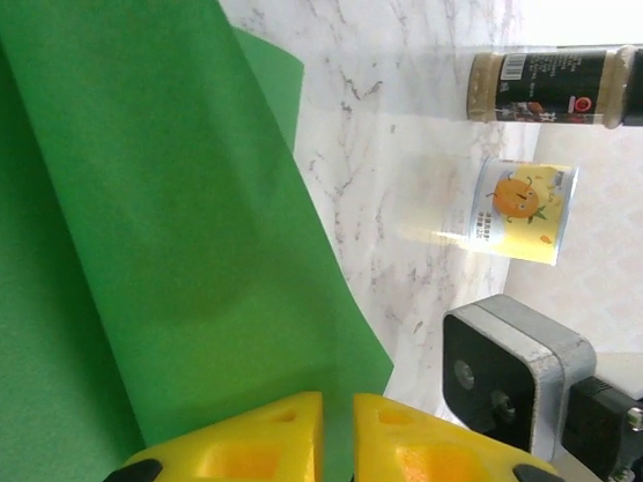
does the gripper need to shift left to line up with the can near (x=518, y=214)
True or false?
false
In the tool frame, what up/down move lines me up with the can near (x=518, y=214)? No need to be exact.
Move the gripper 5 cm down.
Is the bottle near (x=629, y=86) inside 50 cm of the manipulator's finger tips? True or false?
true
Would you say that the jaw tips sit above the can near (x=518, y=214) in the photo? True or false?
False.
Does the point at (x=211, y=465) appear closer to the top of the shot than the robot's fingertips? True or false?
False.
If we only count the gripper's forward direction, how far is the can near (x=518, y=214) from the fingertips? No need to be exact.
Still 23 cm.
